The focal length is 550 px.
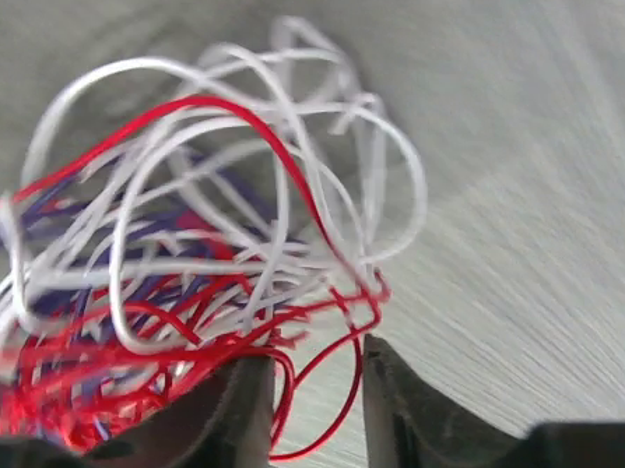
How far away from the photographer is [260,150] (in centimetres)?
13.9

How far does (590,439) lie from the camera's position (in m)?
0.033

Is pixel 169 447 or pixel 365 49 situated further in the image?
pixel 365 49

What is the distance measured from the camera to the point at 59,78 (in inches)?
4.81

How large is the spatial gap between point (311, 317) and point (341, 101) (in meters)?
0.088

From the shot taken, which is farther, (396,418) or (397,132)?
(397,132)

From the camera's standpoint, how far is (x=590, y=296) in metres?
0.197

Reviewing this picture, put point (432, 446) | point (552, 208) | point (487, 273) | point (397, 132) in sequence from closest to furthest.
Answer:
point (432, 446)
point (397, 132)
point (552, 208)
point (487, 273)

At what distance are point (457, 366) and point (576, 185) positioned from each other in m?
0.103

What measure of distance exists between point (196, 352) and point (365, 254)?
0.189 ft

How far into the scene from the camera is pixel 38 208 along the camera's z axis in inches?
5.50

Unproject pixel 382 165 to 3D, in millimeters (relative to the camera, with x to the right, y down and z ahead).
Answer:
(18, -18, 146)

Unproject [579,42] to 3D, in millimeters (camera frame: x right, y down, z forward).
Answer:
(60, -43, 123)

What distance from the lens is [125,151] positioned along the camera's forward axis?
13.2cm

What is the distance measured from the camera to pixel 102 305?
0.480 ft

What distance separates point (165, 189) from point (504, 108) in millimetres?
85

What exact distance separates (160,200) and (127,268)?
19 millimetres

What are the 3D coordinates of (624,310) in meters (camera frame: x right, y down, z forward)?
(0.121, 0.030, 0.206)

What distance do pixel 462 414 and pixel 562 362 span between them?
0.565 ft

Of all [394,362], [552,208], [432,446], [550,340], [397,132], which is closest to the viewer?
[432,446]

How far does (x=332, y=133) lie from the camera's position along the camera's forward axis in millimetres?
137

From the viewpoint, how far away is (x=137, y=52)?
0.391 ft

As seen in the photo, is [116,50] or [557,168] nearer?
[116,50]
